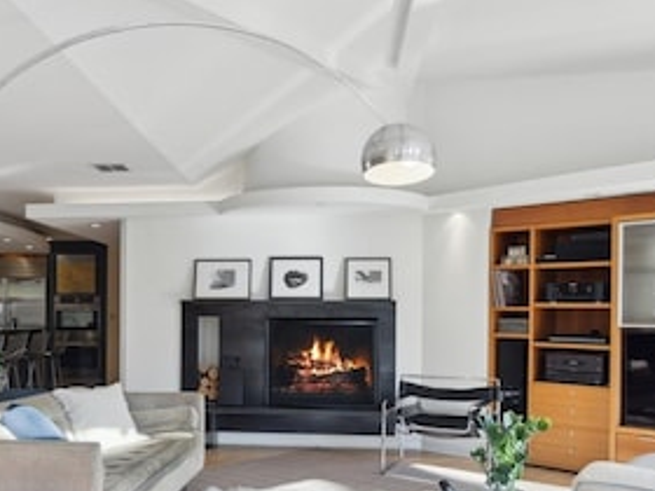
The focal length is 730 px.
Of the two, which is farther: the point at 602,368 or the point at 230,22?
the point at 602,368

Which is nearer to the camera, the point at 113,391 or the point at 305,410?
the point at 113,391

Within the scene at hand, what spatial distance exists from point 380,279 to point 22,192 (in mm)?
3707

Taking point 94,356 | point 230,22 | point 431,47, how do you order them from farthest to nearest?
point 94,356 → point 431,47 → point 230,22

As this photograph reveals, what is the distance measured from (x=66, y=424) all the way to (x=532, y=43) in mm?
4198

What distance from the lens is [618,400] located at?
19.9ft

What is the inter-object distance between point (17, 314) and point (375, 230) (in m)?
6.57

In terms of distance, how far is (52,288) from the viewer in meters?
9.37

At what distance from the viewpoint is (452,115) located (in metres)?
6.87

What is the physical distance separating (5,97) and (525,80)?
13.9ft

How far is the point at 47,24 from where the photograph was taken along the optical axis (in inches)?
125

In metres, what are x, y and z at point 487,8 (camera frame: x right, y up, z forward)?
(1.00, 1.50, 5.06)

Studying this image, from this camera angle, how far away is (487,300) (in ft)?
22.1

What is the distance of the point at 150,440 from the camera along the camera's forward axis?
15.2ft

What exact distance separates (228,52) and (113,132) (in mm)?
1090

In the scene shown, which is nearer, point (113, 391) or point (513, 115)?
point (113, 391)

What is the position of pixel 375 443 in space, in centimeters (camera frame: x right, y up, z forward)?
(44, -188, 689)

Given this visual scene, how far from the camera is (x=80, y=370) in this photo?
377 inches

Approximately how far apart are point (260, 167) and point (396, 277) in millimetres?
1640

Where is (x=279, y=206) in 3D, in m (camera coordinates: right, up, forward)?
(-0.44, 0.32, 6.52)

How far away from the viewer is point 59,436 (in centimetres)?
362

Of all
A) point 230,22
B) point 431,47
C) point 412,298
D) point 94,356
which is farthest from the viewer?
point 94,356

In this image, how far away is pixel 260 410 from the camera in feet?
22.6
